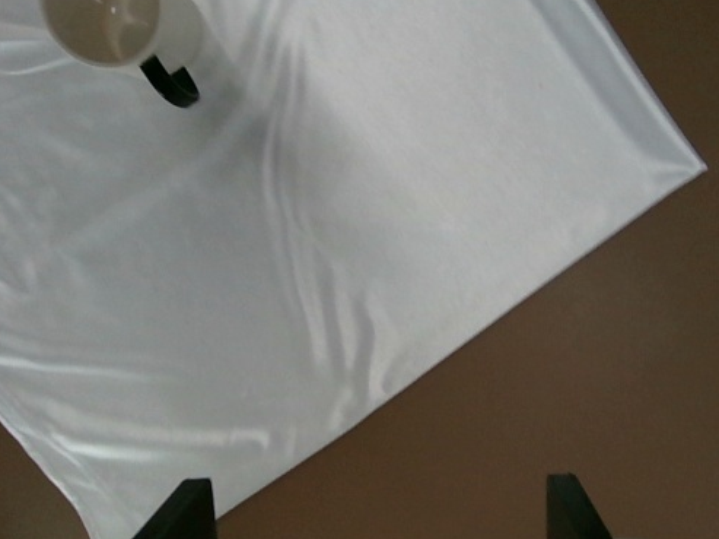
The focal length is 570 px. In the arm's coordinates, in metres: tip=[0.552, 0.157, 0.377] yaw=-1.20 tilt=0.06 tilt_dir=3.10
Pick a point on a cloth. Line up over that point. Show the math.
Cloth: at (314, 189)
Where the gripper would land: (412, 275)
Offset right in the image ≈ -0.089 m
Offset up in the image ≈ 0.083 m
Image right, in the arm's axes = (cos(yaw), sin(yaw)) = (cos(-1.20), sin(-1.20)) = (0.362, -0.932)
Image up, in the arm's axes = (-sin(yaw), cos(yaw)) = (0.932, 0.362)
Move = offset right * image right + offset up * image up = -0.089 * (0.362, -0.932) + 0.083 * (0.932, 0.362) = (0.045, 0.113) m
Target = tip + move = (0.552, 0.157) + (0.045, 0.113) = (0.597, 0.270) m
Distance to move = sqrt(0.045^2 + 0.113^2) = 0.122 m
Already lined up (within 0.02 m)? 0.122 >= 0.02, so no
